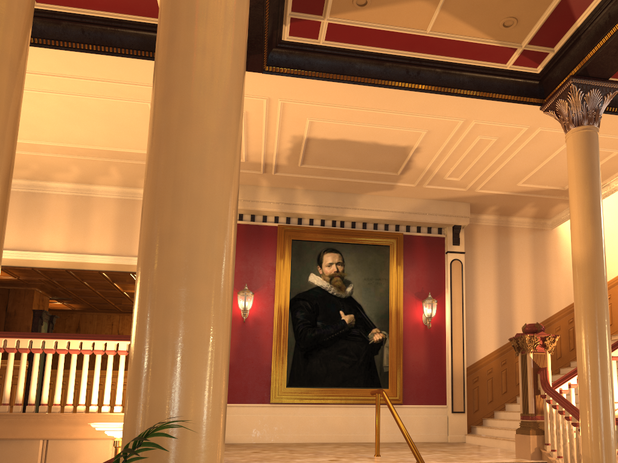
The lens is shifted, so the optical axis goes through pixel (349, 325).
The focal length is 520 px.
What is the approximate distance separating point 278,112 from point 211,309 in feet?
20.8

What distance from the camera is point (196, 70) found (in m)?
1.93

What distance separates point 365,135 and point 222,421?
7040mm

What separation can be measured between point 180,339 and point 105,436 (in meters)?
4.74

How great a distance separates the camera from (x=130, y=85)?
22.5 ft

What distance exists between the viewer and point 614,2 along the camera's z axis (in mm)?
5176

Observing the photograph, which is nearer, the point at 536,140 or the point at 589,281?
the point at 589,281

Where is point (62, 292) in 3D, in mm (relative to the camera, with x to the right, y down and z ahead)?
(-6639, -756, 12080)

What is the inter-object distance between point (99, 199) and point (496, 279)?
8.14 meters

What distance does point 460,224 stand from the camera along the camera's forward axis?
10623mm

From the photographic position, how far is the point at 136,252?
995 centimetres

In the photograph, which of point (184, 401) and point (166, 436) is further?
point (184, 401)

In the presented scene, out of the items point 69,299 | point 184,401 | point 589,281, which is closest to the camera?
point 184,401

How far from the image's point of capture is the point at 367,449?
8.23 m

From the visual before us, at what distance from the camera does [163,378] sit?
175 cm

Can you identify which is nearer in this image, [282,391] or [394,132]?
[394,132]

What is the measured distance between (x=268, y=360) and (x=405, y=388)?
2713 mm

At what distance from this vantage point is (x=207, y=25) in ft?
6.46

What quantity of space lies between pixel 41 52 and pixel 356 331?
6.48m

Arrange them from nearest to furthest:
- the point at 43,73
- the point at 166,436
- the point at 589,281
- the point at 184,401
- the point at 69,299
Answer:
the point at 166,436
the point at 184,401
the point at 589,281
the point at 43,73
the point at 69,299

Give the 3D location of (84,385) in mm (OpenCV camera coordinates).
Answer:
(-2989, 684, 5912)

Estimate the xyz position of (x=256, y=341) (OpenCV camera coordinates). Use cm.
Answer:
(-176, 31, 987)

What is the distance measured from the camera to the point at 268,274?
1010 centimetres
